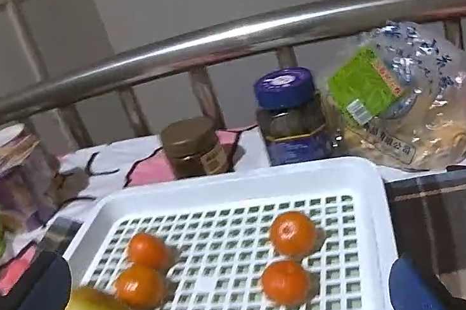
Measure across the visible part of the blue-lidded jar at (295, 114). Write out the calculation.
Physical span ≈ 6.6 cm
Edge pixels: (259, 124), (322, 108)
Span in pixels = √((322 - 259)² + (124 - 108)²) = 65 px
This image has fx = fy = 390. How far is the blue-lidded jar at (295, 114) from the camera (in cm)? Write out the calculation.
Depth = focal length × physical span / span in pixels = 390 × 6.6 / 65 = 39.6 cm
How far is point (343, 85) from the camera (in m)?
0.40
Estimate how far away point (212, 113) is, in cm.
65.5
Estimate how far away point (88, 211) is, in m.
0.51
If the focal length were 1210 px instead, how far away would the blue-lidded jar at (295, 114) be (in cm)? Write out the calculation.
Depth = focal length × physical span / span in pixels = 1210 × 6.6 / 65 = 122.9 cm
